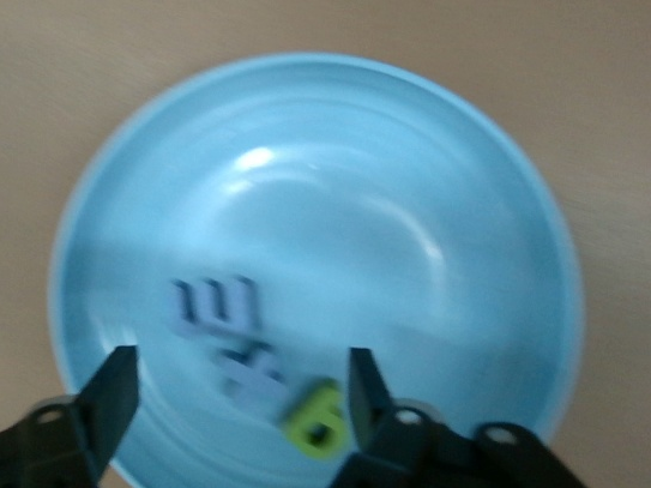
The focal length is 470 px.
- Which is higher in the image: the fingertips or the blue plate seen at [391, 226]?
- The blue plate seen at [391, 226] is higher in the image.
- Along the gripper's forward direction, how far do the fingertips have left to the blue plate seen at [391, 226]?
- That'd be 3.1 centimetres.
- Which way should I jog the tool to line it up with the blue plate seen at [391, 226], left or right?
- Easy: right.
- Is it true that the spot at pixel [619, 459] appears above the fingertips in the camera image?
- No.
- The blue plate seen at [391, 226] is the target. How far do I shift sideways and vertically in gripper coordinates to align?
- It's 5.9 centimetres right and 5.2 centimetres up.
